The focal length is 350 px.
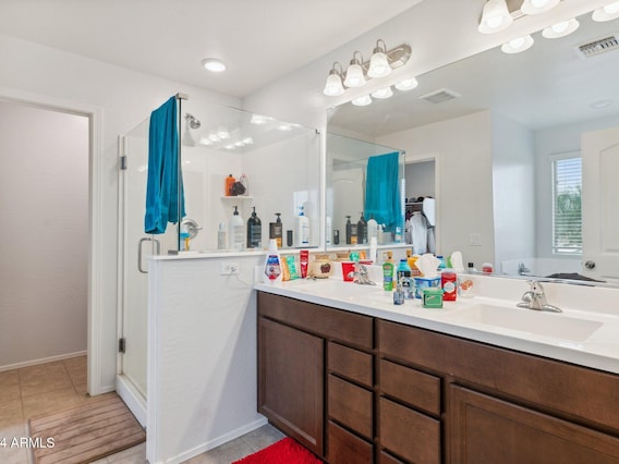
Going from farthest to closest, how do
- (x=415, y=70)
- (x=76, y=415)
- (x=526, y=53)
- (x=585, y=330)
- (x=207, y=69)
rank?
(x=207, y=69)
(x=76, y=415)
(x=415, y=70)
(x=526, y=53)
(x=585, y=330)

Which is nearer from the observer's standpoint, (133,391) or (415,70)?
(415,70)

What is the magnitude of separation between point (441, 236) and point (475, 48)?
907mm

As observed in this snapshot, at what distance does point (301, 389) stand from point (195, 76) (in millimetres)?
2419

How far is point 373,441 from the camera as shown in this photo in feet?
4.48

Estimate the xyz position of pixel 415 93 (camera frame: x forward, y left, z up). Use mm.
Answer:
(1861, -574, 749)

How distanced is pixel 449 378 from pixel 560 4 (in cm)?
151

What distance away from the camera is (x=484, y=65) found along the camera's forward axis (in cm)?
159

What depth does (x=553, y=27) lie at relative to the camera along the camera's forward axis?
53.9 inches

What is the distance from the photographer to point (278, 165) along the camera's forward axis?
109 inches

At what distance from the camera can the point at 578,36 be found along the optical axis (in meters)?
1.30

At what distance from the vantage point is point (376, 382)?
135cm

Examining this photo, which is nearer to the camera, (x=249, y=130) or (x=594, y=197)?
(x=594, y=197)

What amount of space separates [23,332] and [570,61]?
164 inches

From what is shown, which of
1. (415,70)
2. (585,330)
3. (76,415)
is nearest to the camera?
(585,330)

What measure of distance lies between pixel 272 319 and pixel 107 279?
1407mm

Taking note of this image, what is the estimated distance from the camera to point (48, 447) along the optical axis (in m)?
1.92

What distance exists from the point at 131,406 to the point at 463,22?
291cm

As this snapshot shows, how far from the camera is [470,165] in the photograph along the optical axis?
164 centimetres

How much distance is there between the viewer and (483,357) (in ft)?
3.40

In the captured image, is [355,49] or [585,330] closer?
[585,330]

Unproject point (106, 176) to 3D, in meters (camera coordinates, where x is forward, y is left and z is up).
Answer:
(2.55, 1.44, 0.39)

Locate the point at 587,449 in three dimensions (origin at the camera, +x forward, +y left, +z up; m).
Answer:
(0.84, -0.69, -0.54)
